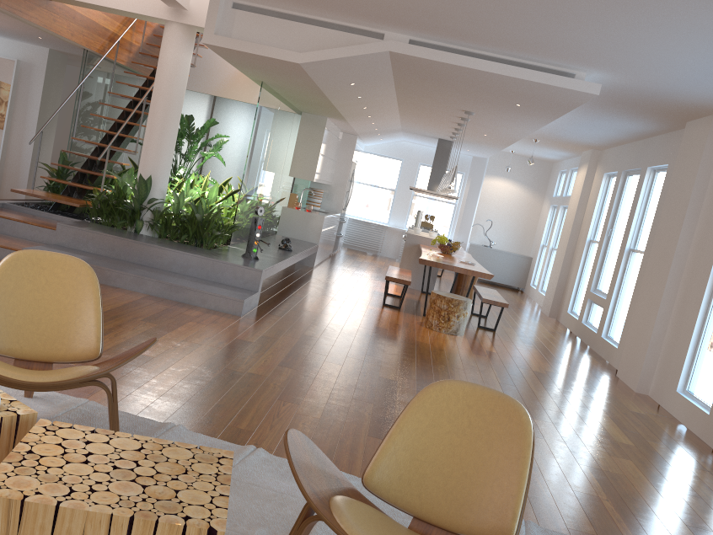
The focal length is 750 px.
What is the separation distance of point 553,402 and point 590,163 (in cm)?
660

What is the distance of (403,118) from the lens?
38.0ft

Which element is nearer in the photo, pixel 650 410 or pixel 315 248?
pixel 650 410

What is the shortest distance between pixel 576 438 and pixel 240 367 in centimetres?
234

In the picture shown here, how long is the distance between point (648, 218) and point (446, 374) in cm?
414

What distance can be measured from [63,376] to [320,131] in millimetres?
8824

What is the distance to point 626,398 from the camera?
686 cm

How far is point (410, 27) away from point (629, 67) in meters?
1.76

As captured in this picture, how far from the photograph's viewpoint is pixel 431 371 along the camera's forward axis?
6155mm

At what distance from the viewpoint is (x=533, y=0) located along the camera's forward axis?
4.73 meters

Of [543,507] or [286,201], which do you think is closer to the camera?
[543,507]

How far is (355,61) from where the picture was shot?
22.0 ft

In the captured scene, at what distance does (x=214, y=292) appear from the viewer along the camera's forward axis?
666 cm

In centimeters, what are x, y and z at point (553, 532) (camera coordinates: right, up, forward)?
(90, -121, 340)

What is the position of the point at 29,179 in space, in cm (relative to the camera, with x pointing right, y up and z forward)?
(-496, 133, 1132)

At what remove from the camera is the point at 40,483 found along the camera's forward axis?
5.58ft

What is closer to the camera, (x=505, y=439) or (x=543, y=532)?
(x=505, y=439)

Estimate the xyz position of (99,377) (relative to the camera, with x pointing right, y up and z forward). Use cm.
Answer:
(-105, -45, 304)

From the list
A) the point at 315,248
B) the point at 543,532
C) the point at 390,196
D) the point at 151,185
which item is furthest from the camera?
the point at 390,196

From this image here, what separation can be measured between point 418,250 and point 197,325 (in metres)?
6.16

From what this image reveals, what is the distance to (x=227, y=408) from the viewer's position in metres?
4.11

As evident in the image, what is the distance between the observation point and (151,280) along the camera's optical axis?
6.67 meters

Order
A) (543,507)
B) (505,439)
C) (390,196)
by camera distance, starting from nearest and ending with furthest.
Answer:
(505,439)
(543,507)
(390,196)
